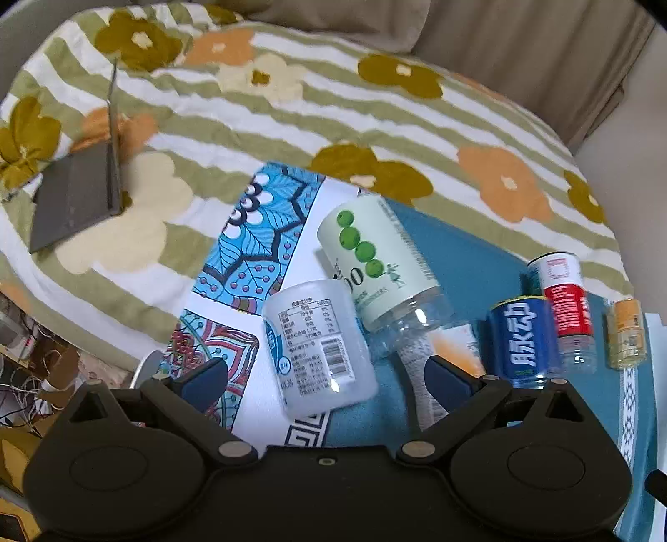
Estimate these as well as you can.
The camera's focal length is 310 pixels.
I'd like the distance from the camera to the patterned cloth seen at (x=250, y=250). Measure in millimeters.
Approximately 254 millimetres
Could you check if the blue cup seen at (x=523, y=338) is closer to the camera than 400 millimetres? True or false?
True
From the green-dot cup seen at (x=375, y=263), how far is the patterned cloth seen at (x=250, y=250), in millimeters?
Approximately 110 millimetres
